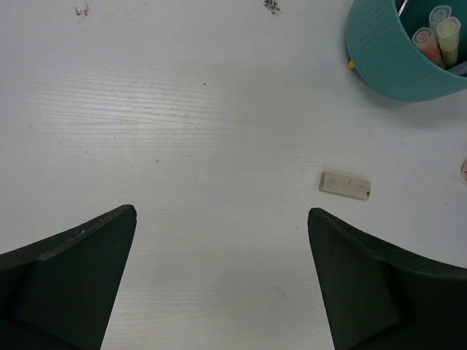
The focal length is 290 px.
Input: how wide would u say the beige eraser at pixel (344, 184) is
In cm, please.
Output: 2.3
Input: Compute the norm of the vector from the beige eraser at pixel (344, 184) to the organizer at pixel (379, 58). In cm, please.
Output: 12.6
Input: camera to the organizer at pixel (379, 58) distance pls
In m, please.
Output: 0.263
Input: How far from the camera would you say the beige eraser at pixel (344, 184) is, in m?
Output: 0.304
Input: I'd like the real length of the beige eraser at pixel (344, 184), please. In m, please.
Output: 0.056
